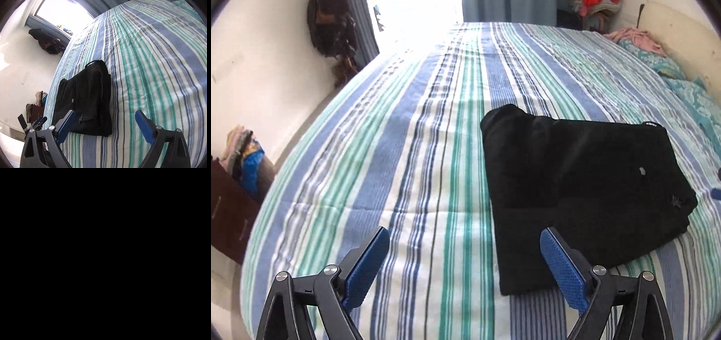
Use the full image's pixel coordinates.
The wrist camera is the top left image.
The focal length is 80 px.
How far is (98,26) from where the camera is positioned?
579 millimetres

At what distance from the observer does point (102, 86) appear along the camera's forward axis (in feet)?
0.580

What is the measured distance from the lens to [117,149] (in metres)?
0.136

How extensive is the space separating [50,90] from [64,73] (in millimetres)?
287

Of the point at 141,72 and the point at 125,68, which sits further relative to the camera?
the point at 125,68

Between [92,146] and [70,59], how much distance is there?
0.624m

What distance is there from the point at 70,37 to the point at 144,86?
2969mm

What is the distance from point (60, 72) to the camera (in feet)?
2.068

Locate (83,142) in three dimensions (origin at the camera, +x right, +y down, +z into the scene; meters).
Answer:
(-0.062, 0.159, 0.193)

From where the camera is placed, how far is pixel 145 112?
0.143m

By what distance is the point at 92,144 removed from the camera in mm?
176

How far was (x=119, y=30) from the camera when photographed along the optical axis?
0.345 m

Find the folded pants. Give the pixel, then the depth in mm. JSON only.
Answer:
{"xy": [85, 100], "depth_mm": 187}

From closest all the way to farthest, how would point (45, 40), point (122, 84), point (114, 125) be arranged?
point (114, 125)
point (122, 84)
point (45, 40)

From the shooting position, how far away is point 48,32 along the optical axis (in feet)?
4.815

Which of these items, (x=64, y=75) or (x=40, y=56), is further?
(x=40, y=56)

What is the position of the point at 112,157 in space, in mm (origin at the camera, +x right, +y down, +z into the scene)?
(17, 155, 133)
